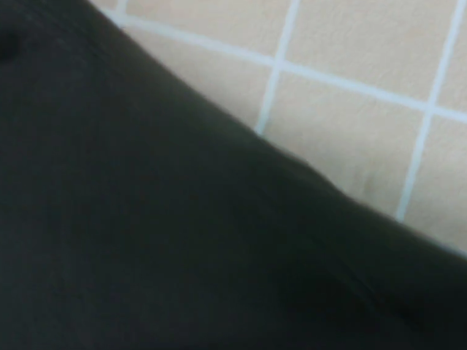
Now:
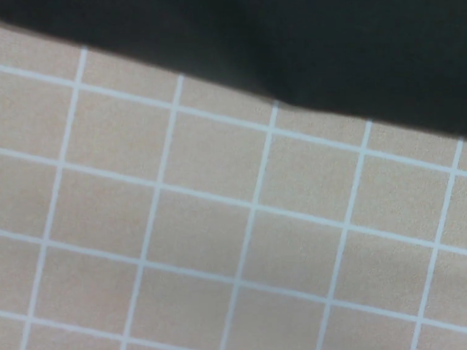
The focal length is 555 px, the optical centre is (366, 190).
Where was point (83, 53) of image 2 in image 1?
out of view
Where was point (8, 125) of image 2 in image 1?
out of view
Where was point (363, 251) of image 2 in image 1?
out of view
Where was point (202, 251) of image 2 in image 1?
out of view
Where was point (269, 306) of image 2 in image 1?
out of view
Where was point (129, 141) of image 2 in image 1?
out of view
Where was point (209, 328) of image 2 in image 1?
out of view
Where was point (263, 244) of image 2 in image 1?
out of view
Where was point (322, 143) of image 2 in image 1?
out of view
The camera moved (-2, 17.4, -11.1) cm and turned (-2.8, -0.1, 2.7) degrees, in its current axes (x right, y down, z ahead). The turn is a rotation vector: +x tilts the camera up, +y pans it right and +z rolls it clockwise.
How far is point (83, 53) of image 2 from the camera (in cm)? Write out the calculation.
Match in image 1: out of view, so can't triangulate
Estimated depth ≈ 26.5 cm
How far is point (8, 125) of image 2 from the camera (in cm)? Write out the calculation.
Match in image 1: out of view, so can't triangulate
Estimated depth ≈ 26.5 cm
